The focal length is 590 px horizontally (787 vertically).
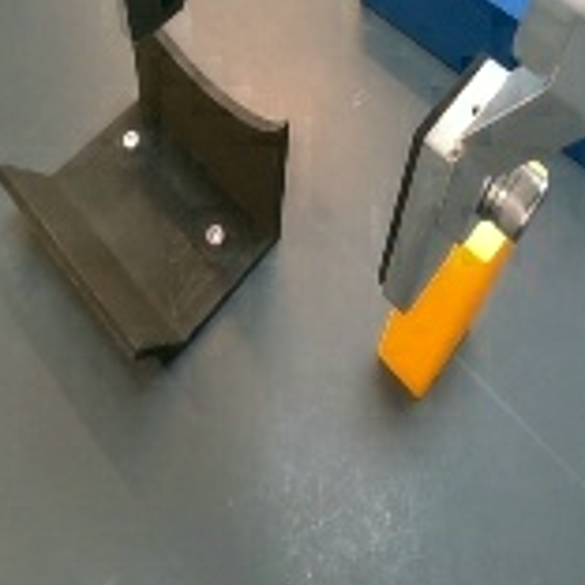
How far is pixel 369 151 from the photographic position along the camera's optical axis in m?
0.375

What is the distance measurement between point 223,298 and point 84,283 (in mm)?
76

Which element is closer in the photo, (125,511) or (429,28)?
(125,511)

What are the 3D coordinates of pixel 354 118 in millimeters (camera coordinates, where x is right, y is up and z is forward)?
(40, 86, 385)

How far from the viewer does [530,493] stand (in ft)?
0.983

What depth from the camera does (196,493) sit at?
0.932 feet

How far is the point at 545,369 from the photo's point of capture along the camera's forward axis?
326 mm

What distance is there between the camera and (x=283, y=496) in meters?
0.287

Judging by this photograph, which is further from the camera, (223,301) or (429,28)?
(429,28)

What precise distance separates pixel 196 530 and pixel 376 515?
8.5 centimetres

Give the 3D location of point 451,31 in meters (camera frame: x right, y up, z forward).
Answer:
(0.106, 0.131, 0.393)

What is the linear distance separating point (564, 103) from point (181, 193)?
274mm

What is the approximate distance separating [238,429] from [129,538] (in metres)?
0.064

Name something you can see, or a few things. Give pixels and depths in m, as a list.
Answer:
- board (444,9): 0.387 m
- dark fixture (148,226): 0.331 m

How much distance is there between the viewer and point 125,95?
14.84 inches

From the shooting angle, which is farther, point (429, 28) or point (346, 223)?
point (429, 28)

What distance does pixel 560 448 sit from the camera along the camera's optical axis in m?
0.310

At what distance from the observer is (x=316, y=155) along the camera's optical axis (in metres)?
0.370
